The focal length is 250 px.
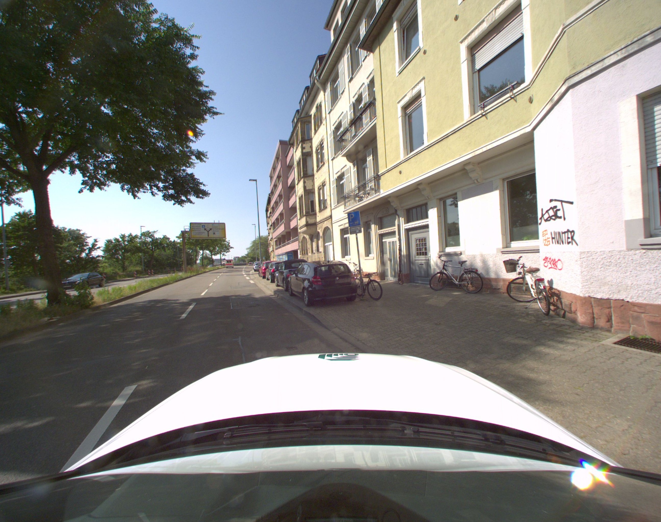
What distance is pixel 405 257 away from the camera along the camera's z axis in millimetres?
11342

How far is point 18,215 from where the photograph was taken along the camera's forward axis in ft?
87.1

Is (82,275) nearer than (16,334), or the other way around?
(16,334)

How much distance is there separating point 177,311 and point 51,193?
6.85 metres

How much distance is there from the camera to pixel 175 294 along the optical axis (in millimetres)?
13669

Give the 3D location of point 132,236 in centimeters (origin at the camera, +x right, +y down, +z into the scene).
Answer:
(-3827, -430, 4666)

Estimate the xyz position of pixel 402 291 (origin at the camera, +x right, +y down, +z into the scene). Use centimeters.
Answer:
(250, 118, 923)

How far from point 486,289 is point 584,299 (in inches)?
142

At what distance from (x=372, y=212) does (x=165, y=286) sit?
1697cm

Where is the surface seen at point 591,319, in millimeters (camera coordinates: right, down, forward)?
(4267, 989, 4112)

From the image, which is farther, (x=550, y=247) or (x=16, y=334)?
(x=16, y=334)

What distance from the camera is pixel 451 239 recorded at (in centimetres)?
934

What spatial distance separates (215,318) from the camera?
6955mm

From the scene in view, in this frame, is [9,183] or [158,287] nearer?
[9,183]

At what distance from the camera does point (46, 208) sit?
356 inches

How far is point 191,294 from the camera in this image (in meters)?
13.2

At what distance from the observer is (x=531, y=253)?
658 cm

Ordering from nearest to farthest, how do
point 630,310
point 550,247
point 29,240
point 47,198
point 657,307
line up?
point 657,307, point 630,310, point 550,247, point 47,198, point 29,240

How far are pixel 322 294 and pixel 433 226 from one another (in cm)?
527

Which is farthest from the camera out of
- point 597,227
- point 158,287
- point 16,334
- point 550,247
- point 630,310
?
point 158,287

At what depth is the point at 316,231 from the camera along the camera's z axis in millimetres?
22550

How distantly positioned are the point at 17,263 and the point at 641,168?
149ft

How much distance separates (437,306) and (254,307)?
600 cm
